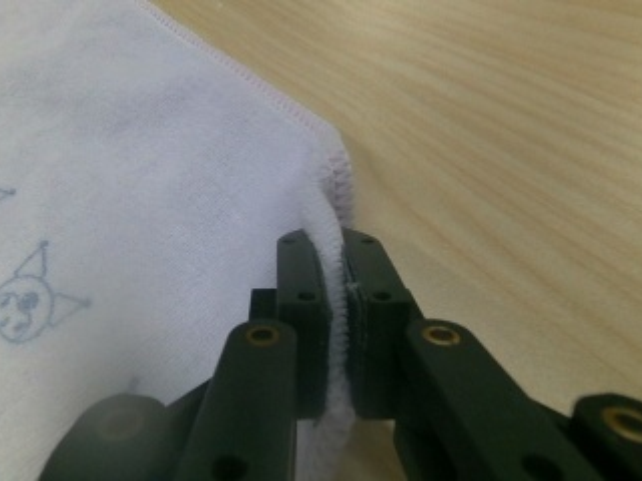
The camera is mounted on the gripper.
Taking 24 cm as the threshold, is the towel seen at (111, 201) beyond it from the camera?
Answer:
no
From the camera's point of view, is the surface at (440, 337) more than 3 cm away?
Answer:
yes
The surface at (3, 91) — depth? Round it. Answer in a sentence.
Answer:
I'd say 16 cm.
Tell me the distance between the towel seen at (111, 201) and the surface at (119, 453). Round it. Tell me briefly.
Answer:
roughly 10 cm
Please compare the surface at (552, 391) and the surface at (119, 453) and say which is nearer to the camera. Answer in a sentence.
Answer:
The surface at (119, 453) is nearer.
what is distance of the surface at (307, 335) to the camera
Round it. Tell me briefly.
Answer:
Roughly 8 cm.
